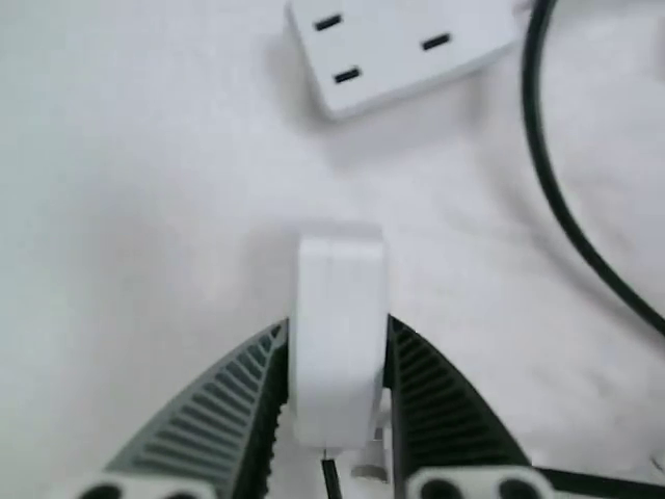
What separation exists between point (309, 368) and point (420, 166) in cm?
5.6

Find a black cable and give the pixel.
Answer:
[561,199]

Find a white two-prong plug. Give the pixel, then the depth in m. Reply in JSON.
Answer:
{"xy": [335, 333], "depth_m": 0.108}

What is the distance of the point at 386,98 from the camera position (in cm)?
11.1

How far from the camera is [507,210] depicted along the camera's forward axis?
115mm

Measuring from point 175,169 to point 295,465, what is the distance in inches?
3.66

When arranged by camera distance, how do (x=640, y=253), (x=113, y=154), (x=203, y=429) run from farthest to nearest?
(x=113, y=154) → (x=640, y=253) → (x=203, y=429)

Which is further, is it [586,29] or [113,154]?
[113,154]

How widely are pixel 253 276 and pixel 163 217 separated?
0.098ft

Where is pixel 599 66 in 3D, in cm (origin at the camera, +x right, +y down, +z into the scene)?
(6.2, -3.9, 10.5)

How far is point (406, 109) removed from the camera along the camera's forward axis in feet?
0.376

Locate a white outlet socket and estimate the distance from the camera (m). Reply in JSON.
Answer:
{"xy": [400, 47], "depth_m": 0.106}

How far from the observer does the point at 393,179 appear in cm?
12.0

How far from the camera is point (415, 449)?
85mm

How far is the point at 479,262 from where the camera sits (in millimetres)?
119

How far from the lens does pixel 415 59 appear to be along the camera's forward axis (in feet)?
0.349

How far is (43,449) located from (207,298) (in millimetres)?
84

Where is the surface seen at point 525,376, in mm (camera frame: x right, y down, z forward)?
(53, 34, 123)

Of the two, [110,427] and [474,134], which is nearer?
[474,134]

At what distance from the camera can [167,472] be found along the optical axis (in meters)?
0.081
